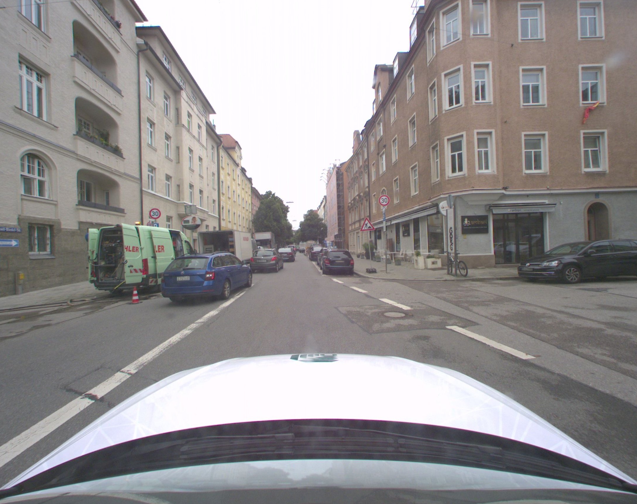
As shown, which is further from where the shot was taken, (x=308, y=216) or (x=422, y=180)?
(x=308, y=216)

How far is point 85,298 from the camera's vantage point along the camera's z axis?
998cm

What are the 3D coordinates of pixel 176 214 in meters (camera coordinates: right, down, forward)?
(-13.12, -3.42, 25.79)

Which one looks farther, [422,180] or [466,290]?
[422,180]

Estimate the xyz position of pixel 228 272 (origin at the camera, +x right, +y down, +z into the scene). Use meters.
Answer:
(-2.86, 0.62, 8.93)

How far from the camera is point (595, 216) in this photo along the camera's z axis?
1561cm

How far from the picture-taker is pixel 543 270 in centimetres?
1011

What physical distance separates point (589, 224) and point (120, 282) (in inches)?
870

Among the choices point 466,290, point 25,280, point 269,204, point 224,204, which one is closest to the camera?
point 466,290

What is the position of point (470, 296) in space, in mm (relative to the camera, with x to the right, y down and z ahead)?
(4198, 1206, 8080)

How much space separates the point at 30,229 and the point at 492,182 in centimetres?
2117

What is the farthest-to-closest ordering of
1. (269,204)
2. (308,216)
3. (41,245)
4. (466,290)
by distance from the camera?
(308,216)
(269,204)
(41,245)
(466,290)

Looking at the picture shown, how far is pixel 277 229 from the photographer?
5990cm

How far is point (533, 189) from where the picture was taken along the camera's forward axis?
1465cm

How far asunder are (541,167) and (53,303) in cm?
2205

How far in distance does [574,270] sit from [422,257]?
8216 millimetres

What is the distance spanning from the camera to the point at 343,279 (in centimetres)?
1344

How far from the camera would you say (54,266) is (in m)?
12.8

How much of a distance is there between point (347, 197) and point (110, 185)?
127 ft

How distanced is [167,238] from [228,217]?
35.0 meters

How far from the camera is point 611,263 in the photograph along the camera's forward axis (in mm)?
9964

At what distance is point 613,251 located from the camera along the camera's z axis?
10.0m
